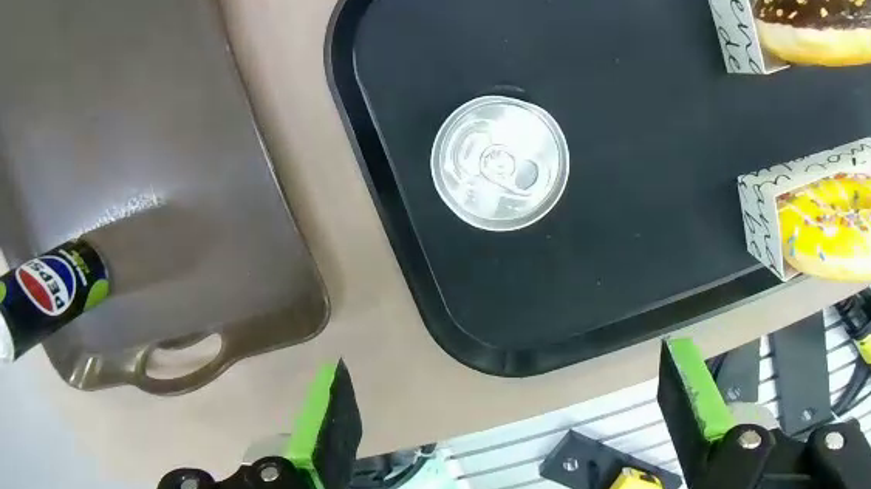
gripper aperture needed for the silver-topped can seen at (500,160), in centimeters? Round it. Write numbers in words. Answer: five centimetres
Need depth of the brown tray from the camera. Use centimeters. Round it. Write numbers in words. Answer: thirty-three centimetres
